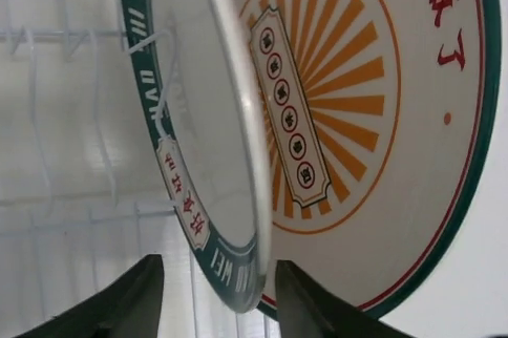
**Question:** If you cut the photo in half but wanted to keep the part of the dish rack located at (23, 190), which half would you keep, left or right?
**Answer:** left

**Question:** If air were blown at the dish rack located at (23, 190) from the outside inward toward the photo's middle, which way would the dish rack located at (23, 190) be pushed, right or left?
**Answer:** right

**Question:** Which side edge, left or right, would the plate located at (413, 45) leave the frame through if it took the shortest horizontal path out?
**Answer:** right

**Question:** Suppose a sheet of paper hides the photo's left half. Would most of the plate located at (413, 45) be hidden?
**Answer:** no

